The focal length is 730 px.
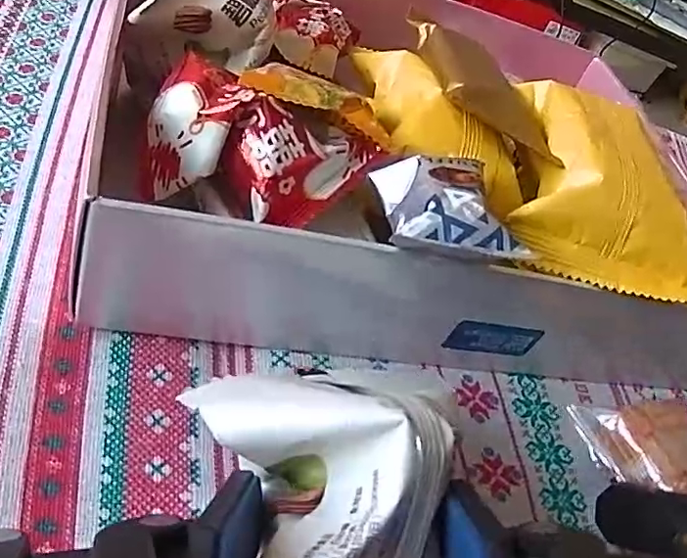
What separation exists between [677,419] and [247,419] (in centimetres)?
14.5

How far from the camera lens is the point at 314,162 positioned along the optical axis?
215 mm

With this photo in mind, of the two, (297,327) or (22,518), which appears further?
(297,327)

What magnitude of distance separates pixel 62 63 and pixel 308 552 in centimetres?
23.3

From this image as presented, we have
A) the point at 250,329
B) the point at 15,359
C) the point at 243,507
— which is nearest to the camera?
the point at 243,507

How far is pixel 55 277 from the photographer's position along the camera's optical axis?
207mm

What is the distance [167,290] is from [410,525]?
93 mm

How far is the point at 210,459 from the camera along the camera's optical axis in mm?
184

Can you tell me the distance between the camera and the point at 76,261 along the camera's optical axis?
0.18 meters

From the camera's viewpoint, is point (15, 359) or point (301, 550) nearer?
point (301, 550)

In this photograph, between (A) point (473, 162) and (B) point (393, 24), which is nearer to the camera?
(A) point (473, 162)

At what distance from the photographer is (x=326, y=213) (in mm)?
232

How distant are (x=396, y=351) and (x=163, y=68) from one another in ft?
0.42

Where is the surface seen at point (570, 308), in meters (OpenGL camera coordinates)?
(0.070, -0.009, -0.217)

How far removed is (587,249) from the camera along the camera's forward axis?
0.717ft

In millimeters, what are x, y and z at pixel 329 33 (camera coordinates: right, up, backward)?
(-6, 103, -293)

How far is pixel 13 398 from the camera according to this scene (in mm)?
175

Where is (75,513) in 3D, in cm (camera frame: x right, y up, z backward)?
(-6.5, -5.6, -16.1)

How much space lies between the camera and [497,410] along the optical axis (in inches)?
8.96

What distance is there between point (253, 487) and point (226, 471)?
54mm

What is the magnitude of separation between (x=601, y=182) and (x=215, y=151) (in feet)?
0.39

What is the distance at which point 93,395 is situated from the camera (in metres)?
0.18

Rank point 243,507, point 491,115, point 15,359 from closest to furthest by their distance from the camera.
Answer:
1. point 243,507
2. point 15,359
3. point 491,115
